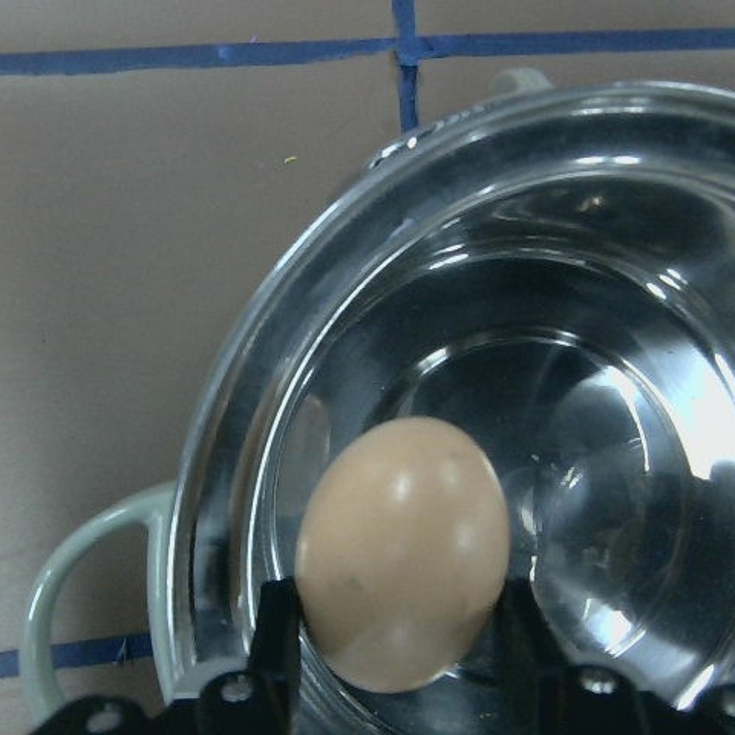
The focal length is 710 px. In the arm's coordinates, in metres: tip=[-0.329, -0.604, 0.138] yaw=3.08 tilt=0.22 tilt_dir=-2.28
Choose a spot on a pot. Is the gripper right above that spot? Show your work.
Pot: pixel (705, 276)
Where the gripper would land: (394, 624)
Offset right in the image ≈ 0.122 m
Offset up in the image ≈ 0.092 m
Image right, in the arm's axes = (cos(yaw), sin(yaw)) = (cos(3.08), sin(3.08)) = (-0.998, 0.062)
Image up, in the arm's axes = (-sin(yaw), cos(yaw)) = (-0.062, -0.998)
Move = offset right * image right + offset up * image up = 0.122 * (-0.998, 0.062) + 0.092 * (-0.062, -0.998) = (-0.127, -0.084) m
Target = tip + move = (-0.329, -0.604) + (-0.127, -0.084) = (-0.456, -0.688) m
Length of the move = sqrt((-0.127)^2 + (-0.084)^2) = 0.152 m
Lined up (within 0.02 m)? 0.152 >= 0.02, so no
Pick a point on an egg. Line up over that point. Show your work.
Egg: pixel (403, 555)
Where the gripper would land: (394, 624)
Offset right in the image ≈ -0.001 m
Offset up in the image ≈ 0.020 m
Image right, in the arm's axes = (cos(yaw), sin(yaw)) = (cos(3.08), sin(3.08)) = (-0.998, 0.062)
Image up, in the arm's axes = (-sin(yaw), cos(yaw)) = (-0.062, -0.998)
Move = offset right * image right + offset up * image up = -0.001 * (-0.998, 0.062) + 0.020 * (-0.062, -0.998) = (0.000, -0.020) m
Target = tip + move = (-0.329, -0.604) + (0.000, -0.020) = (-0.329, -0.624) m
Length of the move = sqrt(0.000^2 + (-0.020)^2) = 0.02000 m
Lined up to begin with (within 0.02 m)? 0.02000 >= 0.02, so no
